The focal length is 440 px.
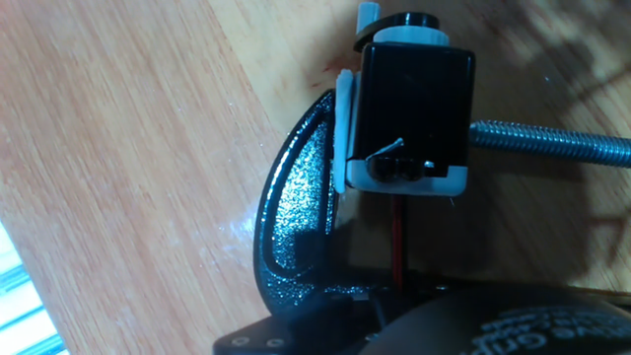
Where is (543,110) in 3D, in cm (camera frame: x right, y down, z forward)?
(12.5, -3.9, 25.3)

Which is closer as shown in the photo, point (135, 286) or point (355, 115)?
point (355, 115)

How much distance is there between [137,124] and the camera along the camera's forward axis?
10.00 inches

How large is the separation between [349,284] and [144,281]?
117 mm

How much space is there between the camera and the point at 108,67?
0.831 ft

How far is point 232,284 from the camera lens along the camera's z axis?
0.256m

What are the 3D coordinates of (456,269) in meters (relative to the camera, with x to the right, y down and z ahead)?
(0.078, 0.052, 0.257)

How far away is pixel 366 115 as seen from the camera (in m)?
0.174

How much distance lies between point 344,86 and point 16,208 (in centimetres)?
20.0

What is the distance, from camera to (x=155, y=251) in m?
0.255

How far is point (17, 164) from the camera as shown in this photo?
10.03 inches

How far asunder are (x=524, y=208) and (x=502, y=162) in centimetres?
2.9

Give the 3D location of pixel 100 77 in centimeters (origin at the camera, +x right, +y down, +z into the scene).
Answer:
(-12.5, -5.8, 25.3)

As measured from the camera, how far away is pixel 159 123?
0.254m

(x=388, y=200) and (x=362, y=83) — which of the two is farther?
(x=388, y=200)

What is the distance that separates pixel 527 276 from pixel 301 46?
18.4 cm

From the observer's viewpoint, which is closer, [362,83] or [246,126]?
[362,83]

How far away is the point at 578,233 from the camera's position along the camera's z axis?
0.837ft

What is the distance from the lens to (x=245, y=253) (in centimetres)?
25.5

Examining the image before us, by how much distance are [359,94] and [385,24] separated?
0.042 meters

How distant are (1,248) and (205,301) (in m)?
0.122
